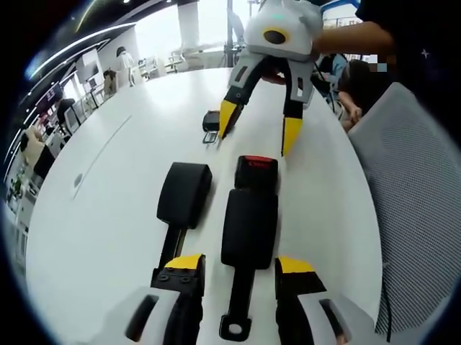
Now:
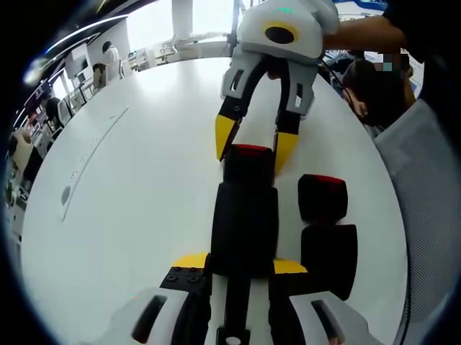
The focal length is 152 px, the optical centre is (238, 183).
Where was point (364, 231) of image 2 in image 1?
[309, 210]
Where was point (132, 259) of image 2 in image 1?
[117, 215]
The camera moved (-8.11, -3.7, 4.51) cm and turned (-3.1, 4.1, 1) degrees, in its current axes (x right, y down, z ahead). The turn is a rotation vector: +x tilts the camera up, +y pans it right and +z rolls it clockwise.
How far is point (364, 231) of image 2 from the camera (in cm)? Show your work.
Same point in image 1: (309, 210)
Lens distortion: too large to triangulate
Estimated depth ~ 13.5 cm
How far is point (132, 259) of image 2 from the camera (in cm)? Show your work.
Same point in image 1: (117, 215)
Lens distortion: too large to triangulate
Estimated depth ~ 11.4 cm
